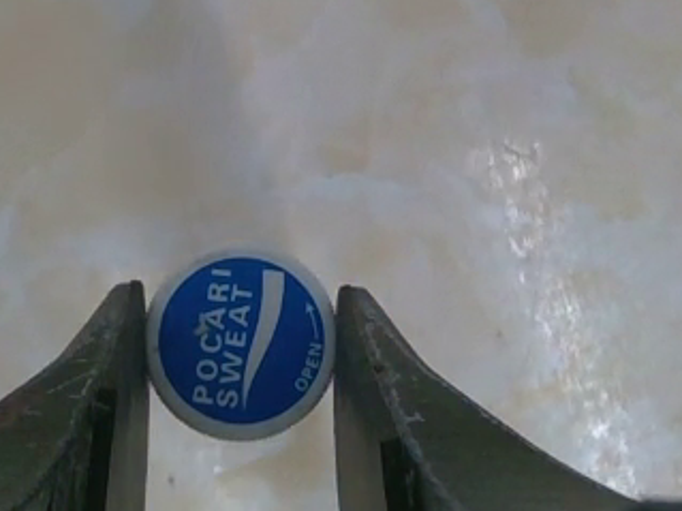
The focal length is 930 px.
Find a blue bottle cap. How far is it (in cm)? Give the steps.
Location: (238, 319)
Opposite edges: (241, 251), (241, 439)
Apparent span = 439 - 251 = 188 px
Actual span ≈ 2.5 cm
Depth = focal length * actual span / apparent span = 930 * 2.5 / 188 = 12.4 cm
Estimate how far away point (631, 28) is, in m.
0.189
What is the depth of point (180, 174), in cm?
19.4
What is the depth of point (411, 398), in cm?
9.6
